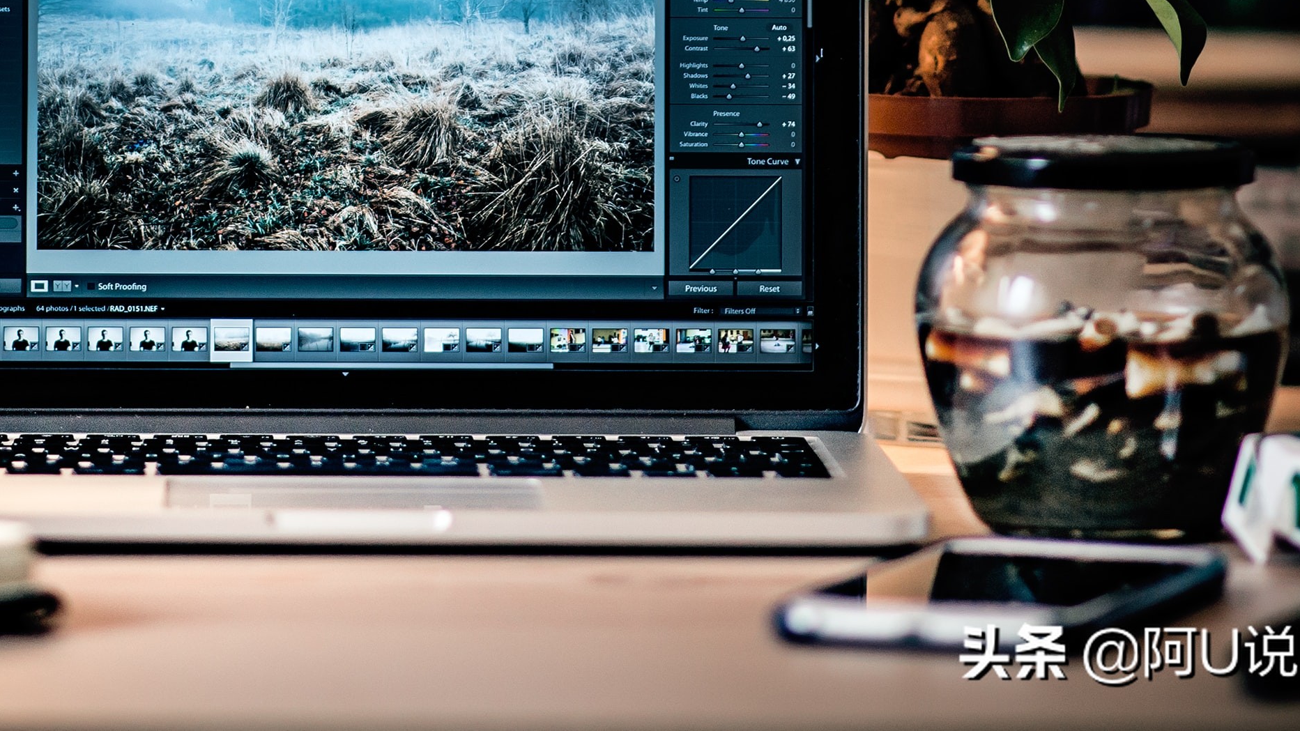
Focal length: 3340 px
The real-world distance between the laptop keyboard seen at 342,451 and the laptop seen at 348,138 is approximately 10 cm.
The z-distance from the camera to the laptop keyboard seen at 342,451 is 99 cm.
The smartphone seen at 1002,593 has a depth from the camera of 89 cm.
